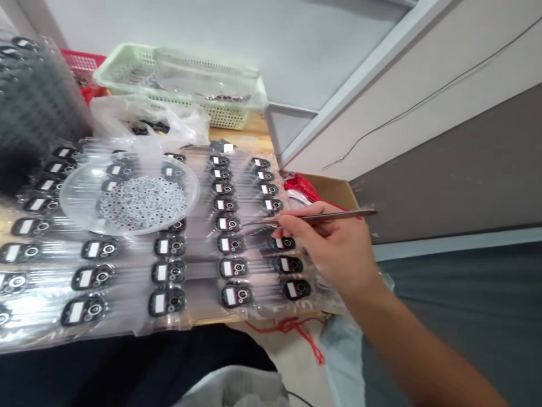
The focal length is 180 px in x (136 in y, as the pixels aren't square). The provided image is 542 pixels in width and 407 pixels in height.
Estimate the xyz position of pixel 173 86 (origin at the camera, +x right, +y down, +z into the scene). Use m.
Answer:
(-0.175, -0.288, 0.287)

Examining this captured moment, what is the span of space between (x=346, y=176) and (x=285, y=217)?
1.026 meters

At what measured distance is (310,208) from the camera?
0.624ft

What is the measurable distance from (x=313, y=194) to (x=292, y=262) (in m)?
0.678

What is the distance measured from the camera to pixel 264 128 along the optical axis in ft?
1.775

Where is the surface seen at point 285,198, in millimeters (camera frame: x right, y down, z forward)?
(18, -10, 280)

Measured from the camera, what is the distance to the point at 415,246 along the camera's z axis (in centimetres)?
86.5

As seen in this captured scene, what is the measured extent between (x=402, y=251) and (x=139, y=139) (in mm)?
1003

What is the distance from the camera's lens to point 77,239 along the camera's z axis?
140mm

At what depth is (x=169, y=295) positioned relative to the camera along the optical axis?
0.162 metres

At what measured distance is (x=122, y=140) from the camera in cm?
25.3

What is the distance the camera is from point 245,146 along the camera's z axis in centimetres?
43.0

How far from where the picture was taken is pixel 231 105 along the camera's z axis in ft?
1.226

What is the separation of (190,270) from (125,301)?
7.4cm

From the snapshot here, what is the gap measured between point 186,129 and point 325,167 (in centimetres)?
83.4

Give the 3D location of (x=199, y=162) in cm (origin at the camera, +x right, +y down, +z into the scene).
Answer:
(-10.9, -8.5, 25.7)

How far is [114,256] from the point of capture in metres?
0.153
